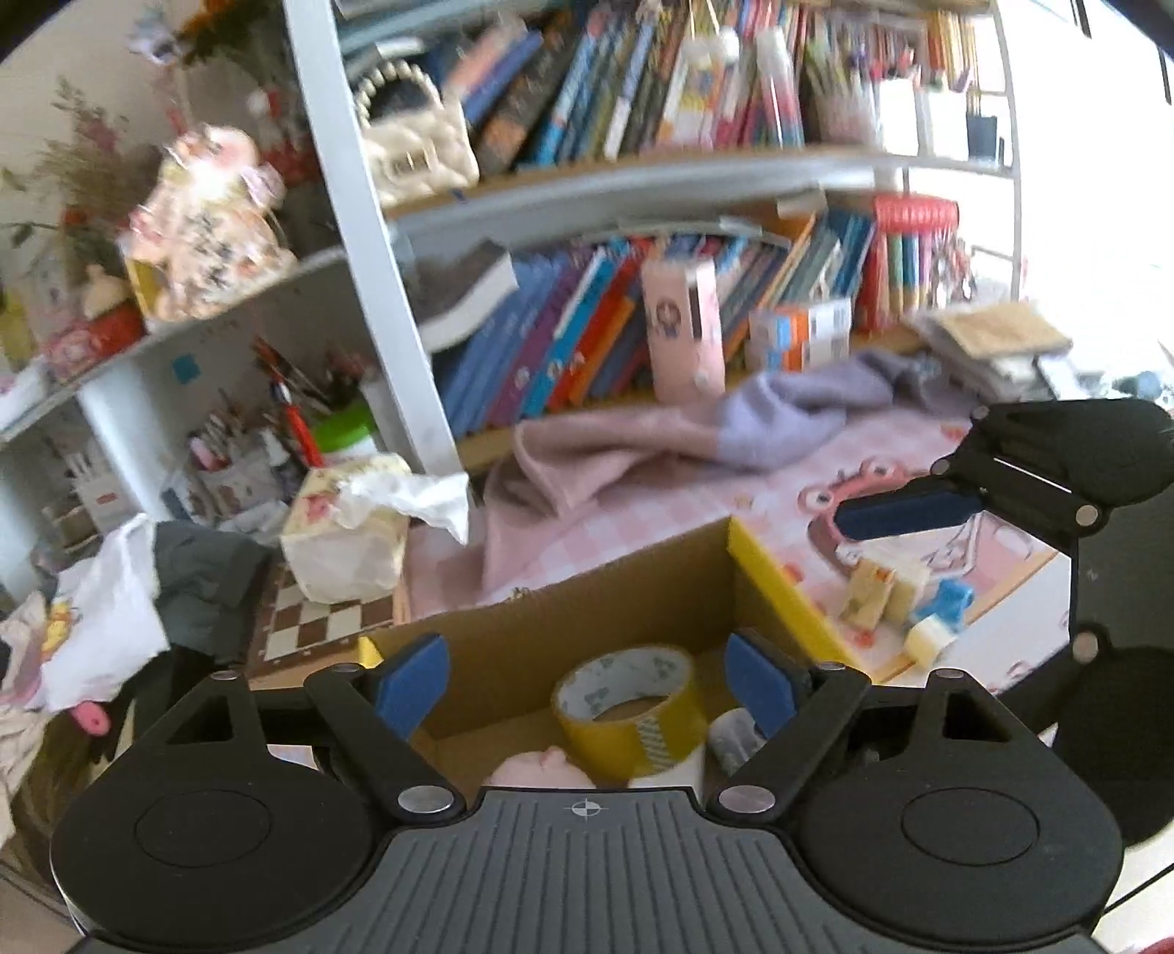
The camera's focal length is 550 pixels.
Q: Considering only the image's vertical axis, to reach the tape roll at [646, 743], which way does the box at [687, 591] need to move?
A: Down
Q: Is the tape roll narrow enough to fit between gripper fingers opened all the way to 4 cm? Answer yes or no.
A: No
